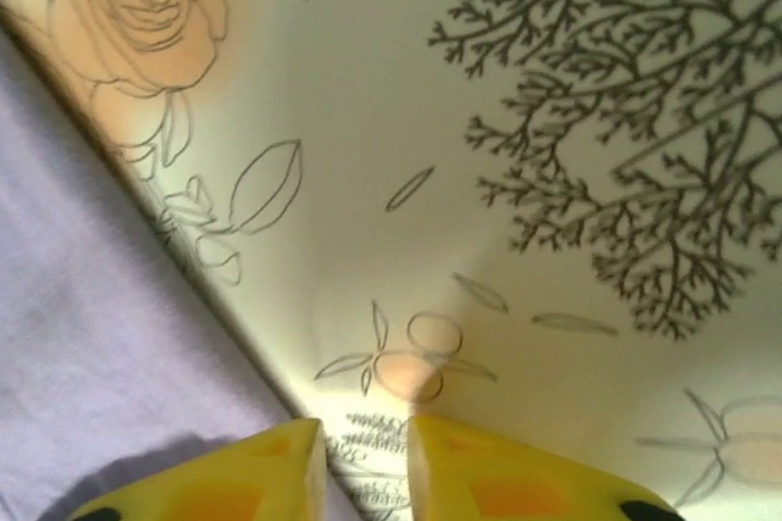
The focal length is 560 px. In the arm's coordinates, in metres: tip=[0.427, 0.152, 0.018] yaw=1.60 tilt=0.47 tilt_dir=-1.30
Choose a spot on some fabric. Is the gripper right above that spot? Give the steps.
Fabric: pixel (65, 369)
Going straight down, the gripper lands at: (379, 420)
Error right in the image: about -0.075 m
Error up in the image: about -0.015 m (as if seen from straight overhead; perspective puts the point's pixel above the landing spot)
Image right, in the arm's axes = (cos(yaw), sin(yaw)) = (cos(1.60), sin(1.60)) = (-0.029, 1.000)
Image up, in the arm's axes = (-sin(yaw), cos(yaw)) = (-1.000, -0.029)
Move = error right * image right + error up * image up = -0.075 * (-0.029, 1.000) + (-0.015) * (-1.000, -0.029) = (0.017, -0.075) m
New position = tip + move = (0.427, 0.152) + (0.017, -0.075) = (0.444, 0.077) m
Length of the move = sqrt(0.017^2 + (-0.075)^2) = 0.077 m
Lined up (within 0.02 m)? 0.077 >= 0.02, so no
